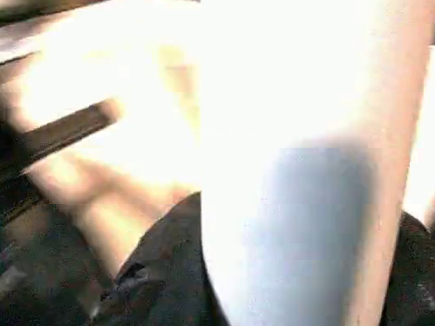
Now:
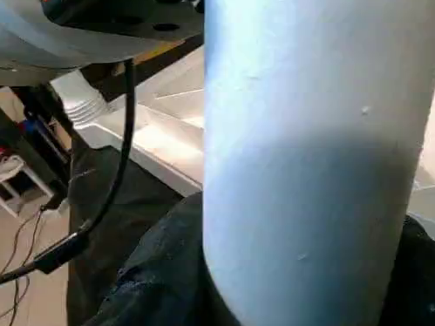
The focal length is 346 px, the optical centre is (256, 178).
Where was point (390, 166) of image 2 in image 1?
moved
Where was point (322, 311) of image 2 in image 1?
moved
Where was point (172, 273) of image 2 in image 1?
on the gripper
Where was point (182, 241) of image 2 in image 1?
on the gripper
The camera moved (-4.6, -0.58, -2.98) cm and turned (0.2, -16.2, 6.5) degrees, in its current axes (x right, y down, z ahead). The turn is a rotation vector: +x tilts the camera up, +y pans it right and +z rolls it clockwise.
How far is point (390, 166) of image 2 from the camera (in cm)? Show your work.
Same point in image 1: it moved, so can't triangulate
Depth by eye ≈ 5.5 cm
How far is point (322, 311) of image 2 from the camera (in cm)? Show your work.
Same point in image 1: it moved, so can't triangulate
Depth by eye ≈ 6.4 cm
